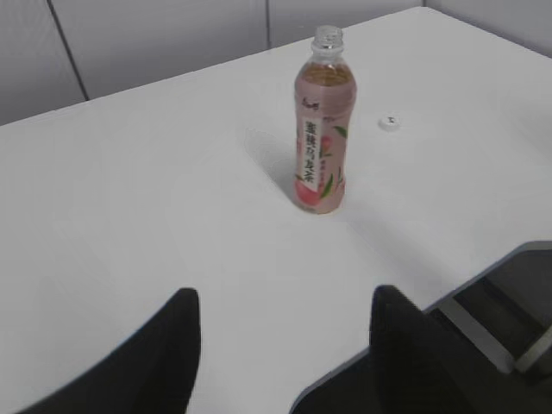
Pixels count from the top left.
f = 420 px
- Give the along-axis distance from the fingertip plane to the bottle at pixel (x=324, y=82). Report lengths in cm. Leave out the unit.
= 30.5
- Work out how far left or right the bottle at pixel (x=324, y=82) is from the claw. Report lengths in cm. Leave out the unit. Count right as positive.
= 4.1
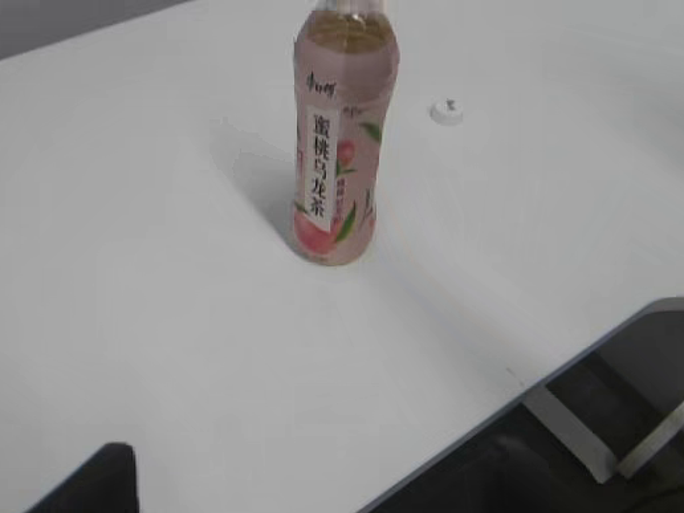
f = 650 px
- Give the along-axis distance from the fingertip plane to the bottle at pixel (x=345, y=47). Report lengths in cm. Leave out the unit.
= 28.0
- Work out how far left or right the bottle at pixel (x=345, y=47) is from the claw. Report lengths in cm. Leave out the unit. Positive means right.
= 2.4
